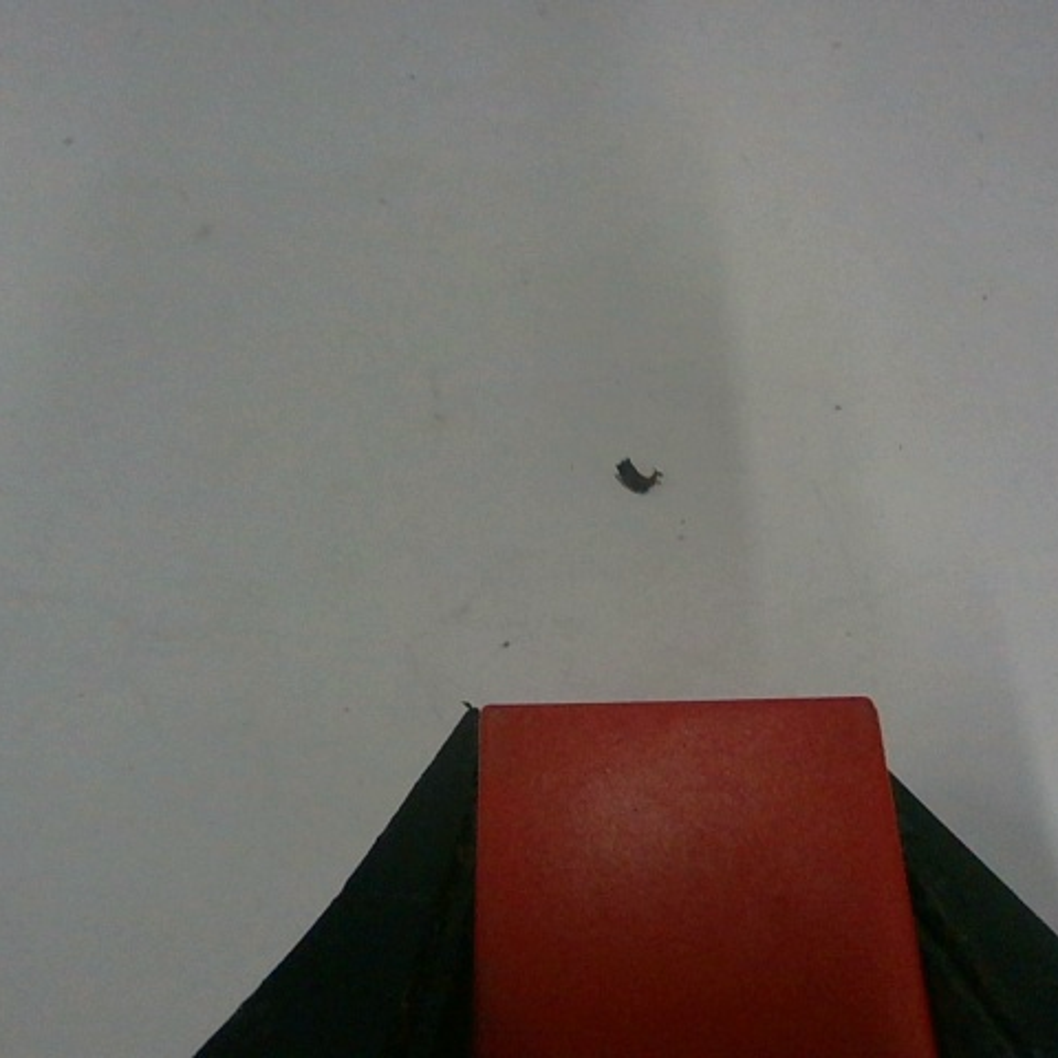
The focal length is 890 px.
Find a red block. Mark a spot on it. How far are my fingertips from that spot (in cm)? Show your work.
Where the fingertips would meet: pixel (656, 749), depth ≈ 10.1 cm
Red block: pixel (695, 887), depth ≈ 7.1 cm
Forward = object depth - fingertip depth = 7.1 - 10.1 = -3.0 cm
Right of the fingertips ≈ 0.0 cm
Down from the fingertips ≈ 0.4 cm
Total distance = sqrt(forward^2 + right^2 + down^2) = sqrt((-3.0)^2 + 0.0^2 + 0.4^2) = 3.0 cm
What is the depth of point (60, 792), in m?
0.131
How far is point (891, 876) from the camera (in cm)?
7.4
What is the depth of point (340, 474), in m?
0.152
